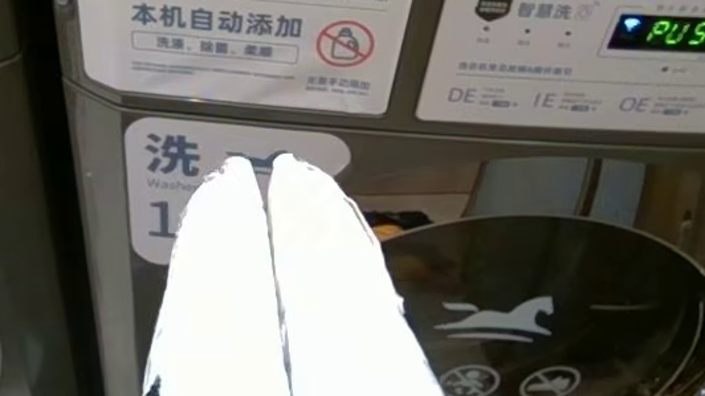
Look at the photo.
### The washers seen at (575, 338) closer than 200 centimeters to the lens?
yes

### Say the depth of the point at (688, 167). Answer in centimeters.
61.6 centimeters

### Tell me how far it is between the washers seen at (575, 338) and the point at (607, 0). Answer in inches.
14.8 inches

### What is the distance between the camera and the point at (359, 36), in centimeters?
50.9 centimeters

